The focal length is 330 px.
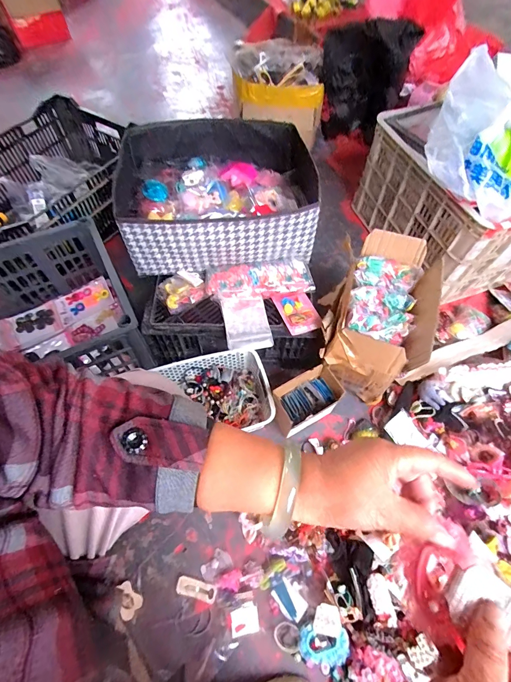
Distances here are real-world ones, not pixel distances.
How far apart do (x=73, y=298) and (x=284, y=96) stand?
0.96 metres

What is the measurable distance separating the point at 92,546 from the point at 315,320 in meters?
0.55

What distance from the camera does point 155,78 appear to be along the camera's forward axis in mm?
1830

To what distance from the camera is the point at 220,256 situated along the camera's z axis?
0.73m

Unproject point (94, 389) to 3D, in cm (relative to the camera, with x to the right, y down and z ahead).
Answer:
(-12.9, 3.9, 26.9)

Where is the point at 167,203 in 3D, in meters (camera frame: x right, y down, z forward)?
(-0.200, -0.313, 0.763)

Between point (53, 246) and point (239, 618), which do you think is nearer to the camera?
point (239, 618)

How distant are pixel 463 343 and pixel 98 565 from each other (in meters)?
0.93

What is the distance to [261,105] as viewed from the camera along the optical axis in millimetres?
1160

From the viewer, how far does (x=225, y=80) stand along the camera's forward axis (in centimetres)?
174.4

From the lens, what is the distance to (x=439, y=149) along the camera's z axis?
0.77 metres

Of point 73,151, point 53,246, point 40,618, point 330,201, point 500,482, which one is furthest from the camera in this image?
point 73,151

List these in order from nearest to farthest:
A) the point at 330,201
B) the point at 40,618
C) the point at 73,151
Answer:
1. the point at 40,618
2. the point at 330,201
3. the point at 73,151

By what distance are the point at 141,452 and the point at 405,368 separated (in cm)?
56.5

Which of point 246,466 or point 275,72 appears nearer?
point 246,466

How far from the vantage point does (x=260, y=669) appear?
1.967 feet

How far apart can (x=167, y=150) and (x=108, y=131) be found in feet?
2.18

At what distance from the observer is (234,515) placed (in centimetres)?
73.4

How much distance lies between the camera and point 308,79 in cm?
109.8

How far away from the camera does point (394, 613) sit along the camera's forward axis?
57.9 cm

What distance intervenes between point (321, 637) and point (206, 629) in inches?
8.26

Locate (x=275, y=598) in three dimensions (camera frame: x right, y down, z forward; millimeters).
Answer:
(39, 489, 636)
